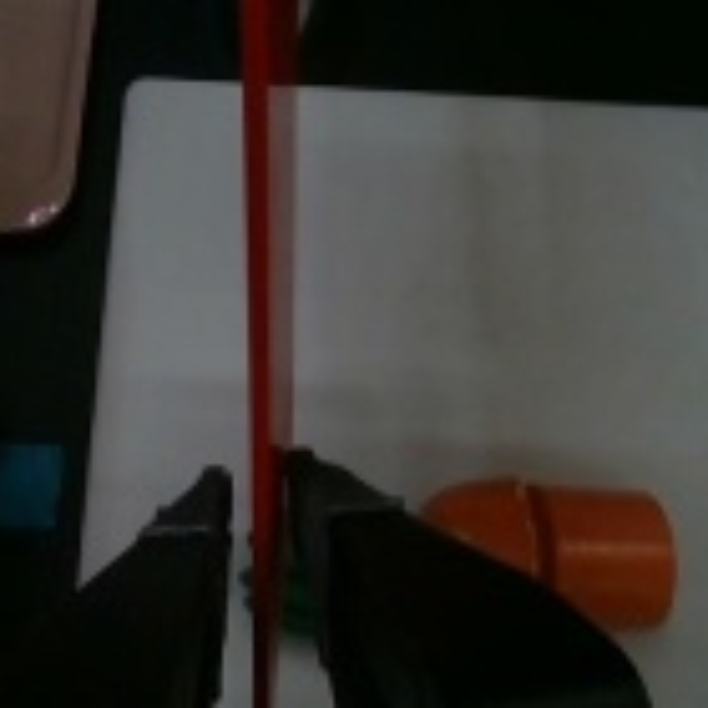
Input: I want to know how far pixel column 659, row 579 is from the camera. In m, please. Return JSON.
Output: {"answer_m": 0.264}
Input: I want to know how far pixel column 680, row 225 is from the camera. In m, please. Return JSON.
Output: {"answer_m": 0.340}
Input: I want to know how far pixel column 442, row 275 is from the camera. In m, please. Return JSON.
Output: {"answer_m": 0.321}
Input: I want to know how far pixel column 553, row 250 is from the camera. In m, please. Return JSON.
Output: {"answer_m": 0.330}
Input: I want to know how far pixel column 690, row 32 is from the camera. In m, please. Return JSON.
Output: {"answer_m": 0.378}
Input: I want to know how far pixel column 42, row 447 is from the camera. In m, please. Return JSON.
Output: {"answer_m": 0.286}
